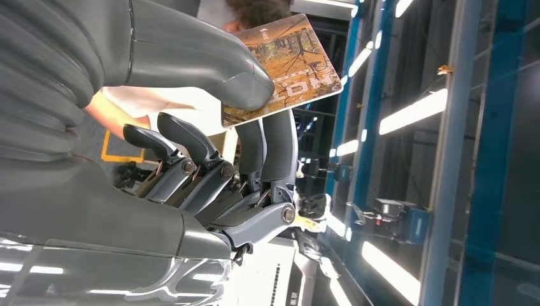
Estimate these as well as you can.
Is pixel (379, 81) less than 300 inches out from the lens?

yes

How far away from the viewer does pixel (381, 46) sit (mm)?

3793 millimeters

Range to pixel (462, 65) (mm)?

2055 millimeters

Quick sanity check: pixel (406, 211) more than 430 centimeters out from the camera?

no

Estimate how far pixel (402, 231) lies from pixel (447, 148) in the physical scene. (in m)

0.698 meters

